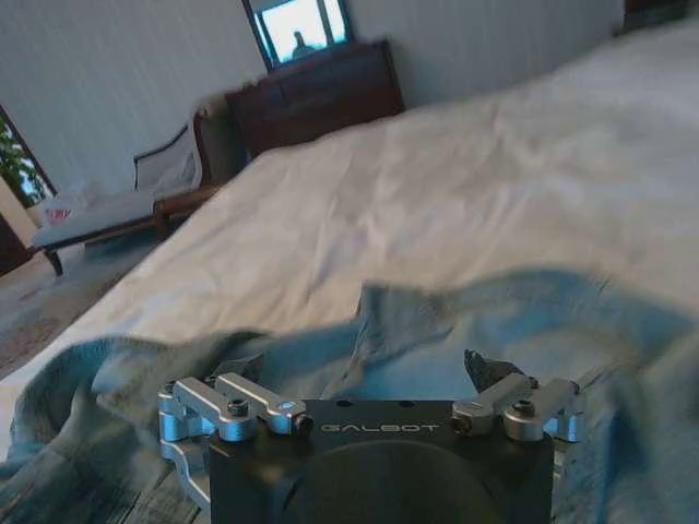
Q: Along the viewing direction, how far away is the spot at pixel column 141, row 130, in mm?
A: about 3578 mm
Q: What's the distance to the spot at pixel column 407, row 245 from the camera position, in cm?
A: about 61.9 cm
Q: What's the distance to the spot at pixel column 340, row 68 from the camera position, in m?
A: about 2.756 m
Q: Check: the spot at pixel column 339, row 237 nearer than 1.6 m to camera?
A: yep
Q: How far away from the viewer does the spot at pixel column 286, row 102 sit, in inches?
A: about 113.8 in
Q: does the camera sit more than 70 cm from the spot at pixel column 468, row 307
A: nope
